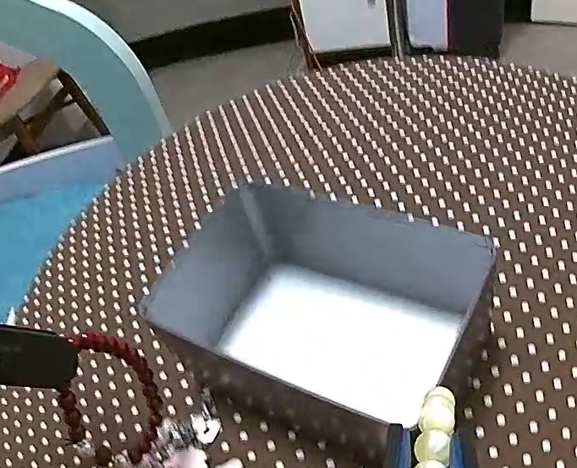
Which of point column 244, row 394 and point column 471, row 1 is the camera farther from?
That would be point column 471, row 1.
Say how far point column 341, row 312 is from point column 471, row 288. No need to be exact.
I get 7 cm.
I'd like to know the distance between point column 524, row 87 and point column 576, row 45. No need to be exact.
About 166 cm.
